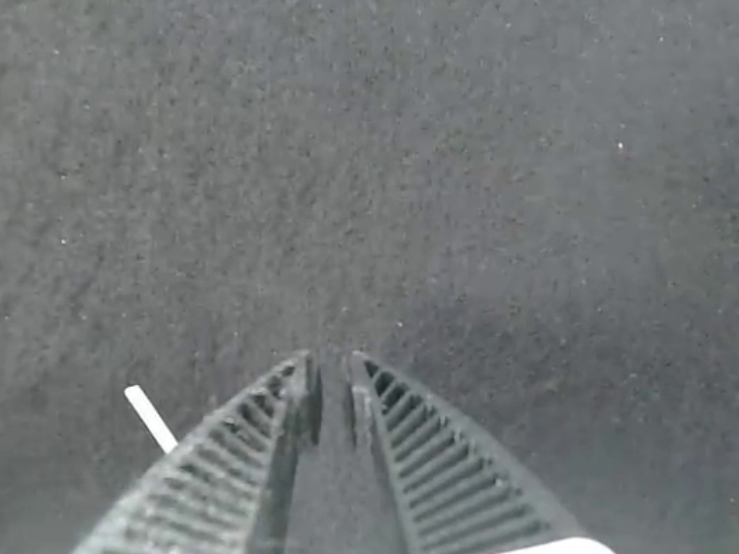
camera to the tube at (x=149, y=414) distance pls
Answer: 16.3 cm
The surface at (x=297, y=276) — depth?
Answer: 17.0 cm
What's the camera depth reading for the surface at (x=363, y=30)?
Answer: 18.5 cm
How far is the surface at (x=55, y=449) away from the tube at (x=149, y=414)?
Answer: 2.4 cm
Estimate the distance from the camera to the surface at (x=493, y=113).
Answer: 18.1 cm
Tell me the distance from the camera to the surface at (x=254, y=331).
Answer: 16.7 cm
